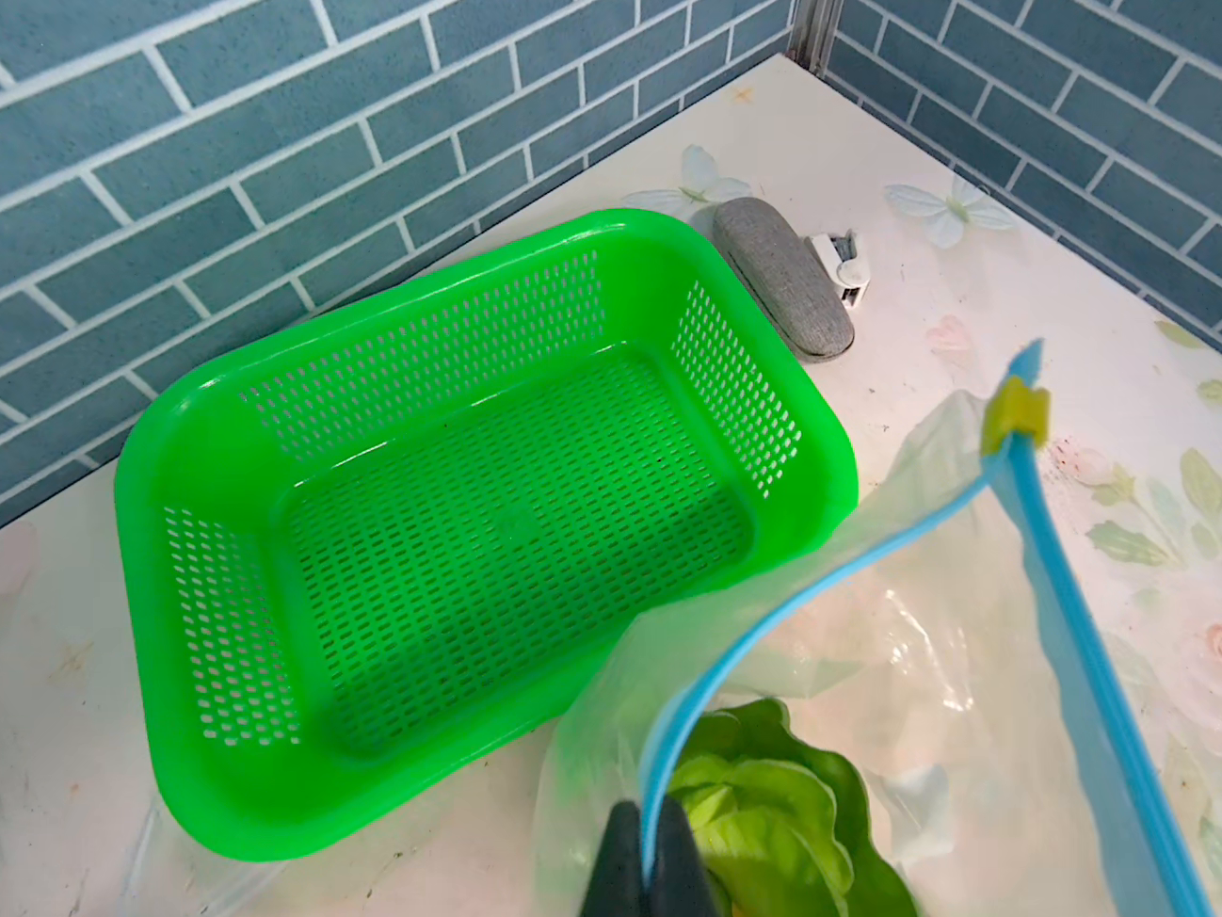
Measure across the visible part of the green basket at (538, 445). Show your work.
Physical size ≈ 25.7 cm
Edge pixels: (331, 313), (559, 712)
Apparent size = √((559 − 331)² + (712 − 313)²) = 460 px
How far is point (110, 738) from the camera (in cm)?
37.3
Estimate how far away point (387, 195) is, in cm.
47.5
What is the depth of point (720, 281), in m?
0.406
